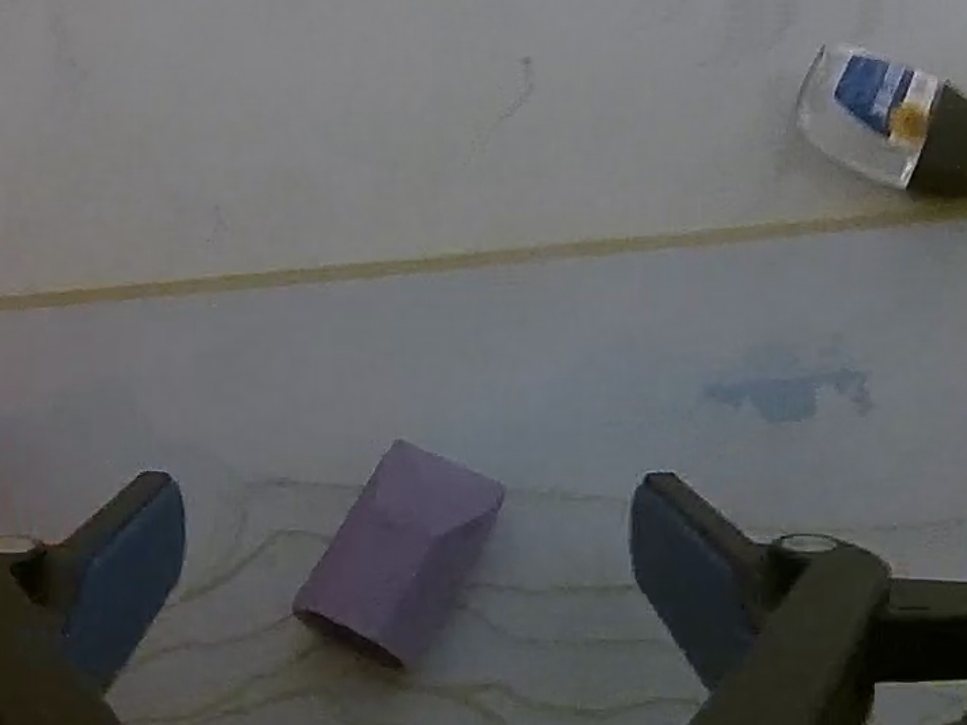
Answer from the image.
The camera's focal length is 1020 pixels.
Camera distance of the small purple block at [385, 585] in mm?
roughly 158 mm
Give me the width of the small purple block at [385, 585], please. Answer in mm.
roughly 22 mm
